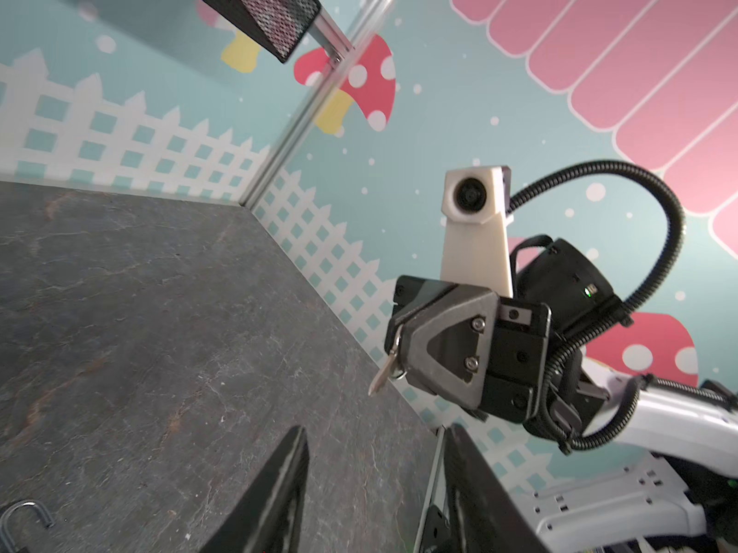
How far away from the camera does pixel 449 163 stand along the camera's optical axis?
66.1 centimetres

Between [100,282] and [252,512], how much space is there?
0.468m

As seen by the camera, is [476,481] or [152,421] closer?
[476,481]

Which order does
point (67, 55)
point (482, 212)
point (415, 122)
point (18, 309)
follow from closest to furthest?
point (482, 212) < point (18, 309) < point (67, 55) < point (415, 122)

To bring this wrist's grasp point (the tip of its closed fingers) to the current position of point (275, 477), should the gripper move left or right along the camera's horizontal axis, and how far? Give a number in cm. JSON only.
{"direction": "left", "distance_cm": 2.2}

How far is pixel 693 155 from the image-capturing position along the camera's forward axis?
512 mm

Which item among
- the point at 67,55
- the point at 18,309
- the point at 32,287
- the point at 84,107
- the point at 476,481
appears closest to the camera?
the point at 476,481

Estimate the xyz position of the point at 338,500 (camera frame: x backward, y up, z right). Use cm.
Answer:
(-42.7, -28.2, -4.0)

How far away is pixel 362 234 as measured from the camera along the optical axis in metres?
0.752

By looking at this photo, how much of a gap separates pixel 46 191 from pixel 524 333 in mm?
614

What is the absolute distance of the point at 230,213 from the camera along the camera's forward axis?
28.77 inches

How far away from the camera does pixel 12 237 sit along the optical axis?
0.365 m

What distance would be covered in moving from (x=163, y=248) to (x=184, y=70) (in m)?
0.276

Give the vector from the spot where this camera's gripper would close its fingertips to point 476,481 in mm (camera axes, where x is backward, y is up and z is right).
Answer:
(25, 5, 23)

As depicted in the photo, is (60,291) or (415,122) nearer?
(60,291)

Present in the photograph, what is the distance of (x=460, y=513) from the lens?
8.0 centimetres

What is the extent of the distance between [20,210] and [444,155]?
2.232 ft

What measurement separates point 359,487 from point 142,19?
691mm

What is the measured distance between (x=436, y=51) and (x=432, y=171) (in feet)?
0.770

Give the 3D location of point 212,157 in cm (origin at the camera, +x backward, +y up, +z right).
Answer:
(-66.8, 24.3, -33.8)

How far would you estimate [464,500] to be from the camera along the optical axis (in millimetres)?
75

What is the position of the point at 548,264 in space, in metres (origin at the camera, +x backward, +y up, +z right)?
(-0.252, 0.010, 0.148)

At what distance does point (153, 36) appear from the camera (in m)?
0.443

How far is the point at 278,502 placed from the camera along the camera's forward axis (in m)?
0.069

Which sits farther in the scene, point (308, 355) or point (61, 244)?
point (308, 355)

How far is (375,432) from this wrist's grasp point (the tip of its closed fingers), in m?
0.518

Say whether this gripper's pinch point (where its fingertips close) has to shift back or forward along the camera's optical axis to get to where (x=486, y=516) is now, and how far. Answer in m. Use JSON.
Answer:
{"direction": "back", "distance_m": 0.033}
